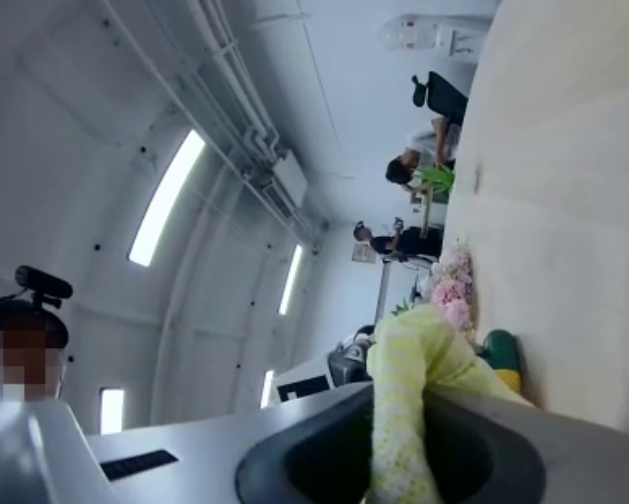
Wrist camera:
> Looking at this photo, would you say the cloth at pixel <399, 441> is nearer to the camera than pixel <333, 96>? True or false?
true
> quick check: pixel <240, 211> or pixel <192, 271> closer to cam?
pixel <192, 271>
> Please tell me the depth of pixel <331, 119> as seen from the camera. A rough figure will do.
3.2 metres
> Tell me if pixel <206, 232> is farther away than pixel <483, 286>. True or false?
true
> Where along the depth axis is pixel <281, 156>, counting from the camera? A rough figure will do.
3.8 metres
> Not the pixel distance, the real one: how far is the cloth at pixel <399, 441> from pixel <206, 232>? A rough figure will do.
3.8 metres
